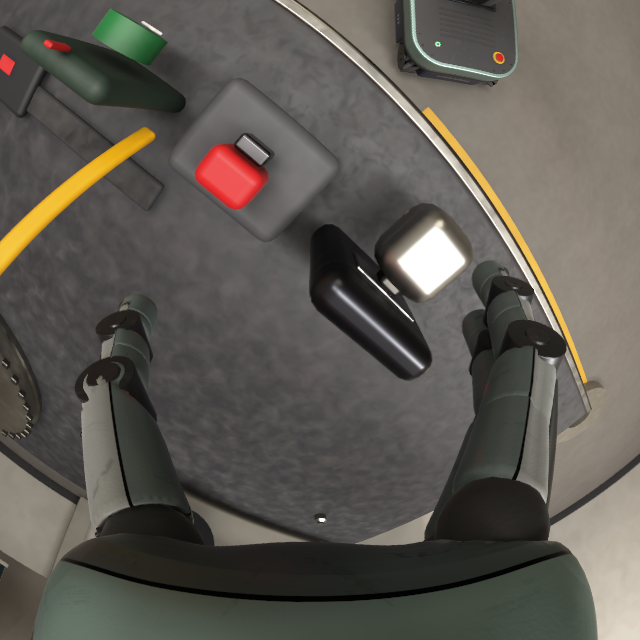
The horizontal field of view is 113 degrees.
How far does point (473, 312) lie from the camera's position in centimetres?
13.0

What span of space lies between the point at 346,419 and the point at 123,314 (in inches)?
28.66

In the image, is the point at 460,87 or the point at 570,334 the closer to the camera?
the point at 460,87

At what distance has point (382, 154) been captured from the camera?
0.471 meters

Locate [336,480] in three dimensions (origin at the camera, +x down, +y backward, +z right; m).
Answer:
(0.500, -0.929, 0.051)

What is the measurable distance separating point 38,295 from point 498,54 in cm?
157.2

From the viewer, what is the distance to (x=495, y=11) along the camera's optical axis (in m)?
0.649

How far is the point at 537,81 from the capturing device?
95.7 cm

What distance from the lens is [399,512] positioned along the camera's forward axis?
1081 millimetres

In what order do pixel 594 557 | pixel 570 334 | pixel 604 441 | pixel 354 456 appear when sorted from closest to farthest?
pixel 354 456, pixel 570 334, pixel 604 441, pixel 594 557

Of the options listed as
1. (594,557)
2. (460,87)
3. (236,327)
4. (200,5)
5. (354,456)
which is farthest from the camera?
(594,557)

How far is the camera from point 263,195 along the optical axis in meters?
0.401

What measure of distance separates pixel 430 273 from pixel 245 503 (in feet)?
3.395

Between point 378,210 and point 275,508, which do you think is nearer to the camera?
point 378,210

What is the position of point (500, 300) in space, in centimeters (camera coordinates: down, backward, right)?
(-0.6, -9.2, 5.7)

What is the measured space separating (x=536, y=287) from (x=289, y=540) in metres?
1.206

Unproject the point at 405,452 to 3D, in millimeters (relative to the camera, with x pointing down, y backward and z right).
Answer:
(382, -862, 246)

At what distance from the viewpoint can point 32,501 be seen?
2.303 m

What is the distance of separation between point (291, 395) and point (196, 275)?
343 millimetres

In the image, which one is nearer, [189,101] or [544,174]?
[189,101]

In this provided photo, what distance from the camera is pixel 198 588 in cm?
2.5

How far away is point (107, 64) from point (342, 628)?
1.552 feet

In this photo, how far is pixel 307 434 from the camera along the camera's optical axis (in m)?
0.805
